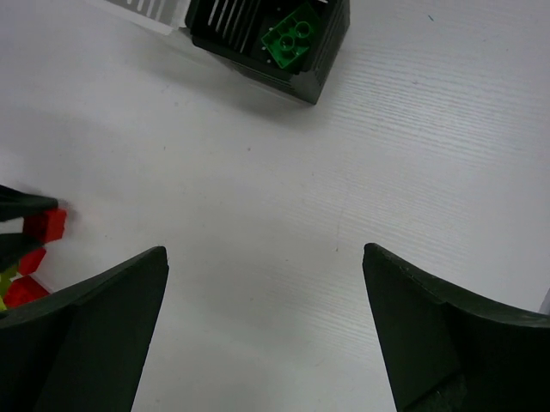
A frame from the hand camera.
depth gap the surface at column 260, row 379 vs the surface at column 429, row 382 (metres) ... 0.261
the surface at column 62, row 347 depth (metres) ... 0.077
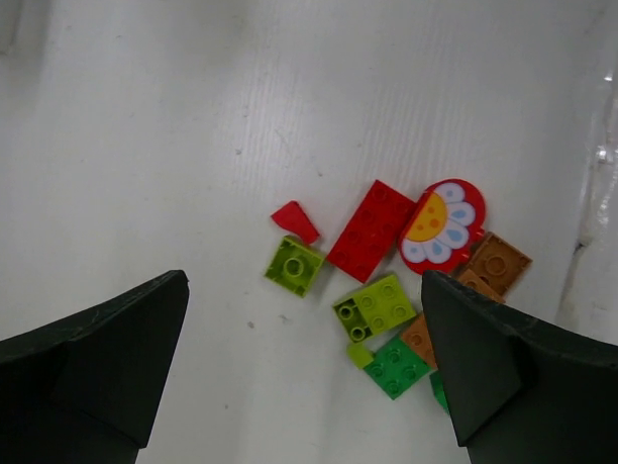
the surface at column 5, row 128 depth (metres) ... 0.327
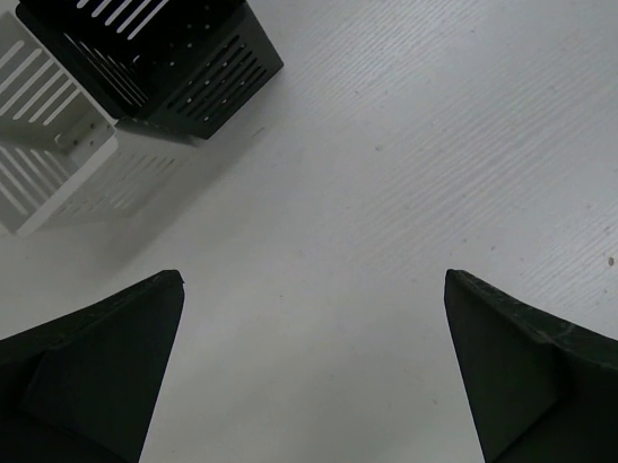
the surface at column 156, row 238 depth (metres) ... 0.320
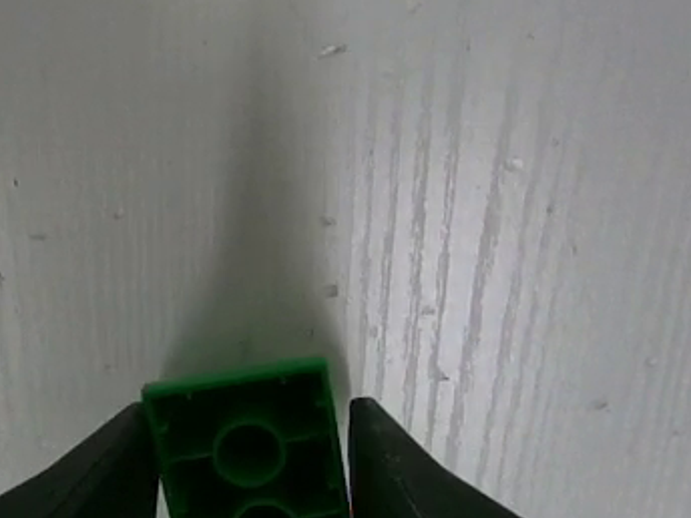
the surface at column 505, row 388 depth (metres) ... 0.162
